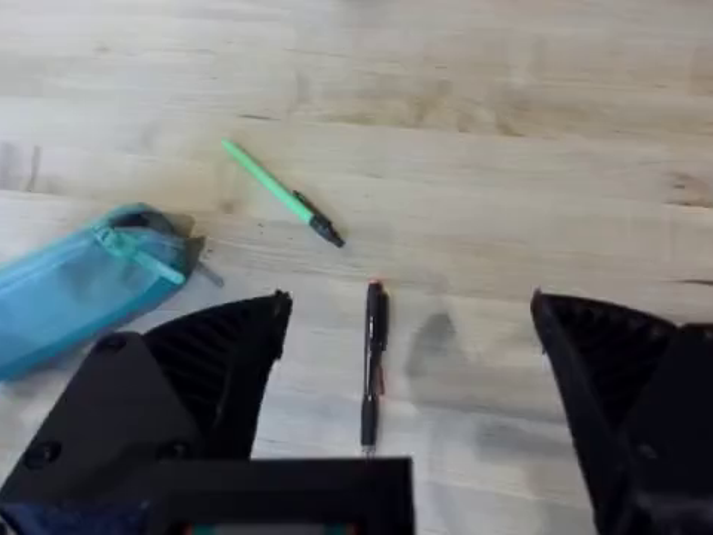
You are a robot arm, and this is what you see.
In camera coordinates, point (388, 143) has a depth of 0.466 m.
In terms of distance to the camera, between point (72, 315) and point (691, 290) the larger belongs to point (72, 315).
Between point (698, 290) and point (456, 125), the one that comes first in depth is point (698, 290).
